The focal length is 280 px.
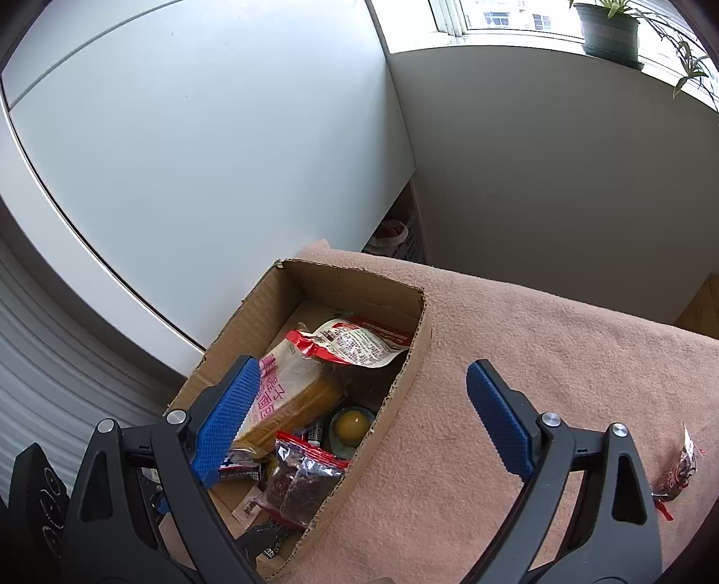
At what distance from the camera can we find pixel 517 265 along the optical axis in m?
0.74

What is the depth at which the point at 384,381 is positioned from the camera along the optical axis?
9.02 inches

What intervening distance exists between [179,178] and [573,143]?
0.68m

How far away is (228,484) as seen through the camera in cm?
19.7

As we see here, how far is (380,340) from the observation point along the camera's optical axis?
22.4 cm

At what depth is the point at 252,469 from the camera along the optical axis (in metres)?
0.19

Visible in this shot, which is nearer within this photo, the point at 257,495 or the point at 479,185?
the point at 257,495

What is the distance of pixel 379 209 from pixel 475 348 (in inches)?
16.49

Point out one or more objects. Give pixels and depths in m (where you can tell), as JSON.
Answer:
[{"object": "cardboard box", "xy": [407, 383]}, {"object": "bagged bread slice", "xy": [287, 396], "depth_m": 0.185}, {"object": "pink cloth", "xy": [541, 360], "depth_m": 0.196}, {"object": "small wrapped snack", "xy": [677, 478]}]

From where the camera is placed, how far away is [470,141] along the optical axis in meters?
0.53

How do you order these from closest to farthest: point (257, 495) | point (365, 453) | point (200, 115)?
point (365, 453), point (257, 495), point (200, 115)

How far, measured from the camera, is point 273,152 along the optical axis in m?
0.32

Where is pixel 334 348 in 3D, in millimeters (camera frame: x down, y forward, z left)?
(40, 196, 18)

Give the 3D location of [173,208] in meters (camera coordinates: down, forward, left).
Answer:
(-0.085, 0.232, 0.192)

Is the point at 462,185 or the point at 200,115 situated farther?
the point at 462,185

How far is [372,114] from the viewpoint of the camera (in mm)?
469

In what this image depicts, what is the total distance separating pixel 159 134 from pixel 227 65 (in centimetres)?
12.0

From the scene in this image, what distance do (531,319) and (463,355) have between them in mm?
75
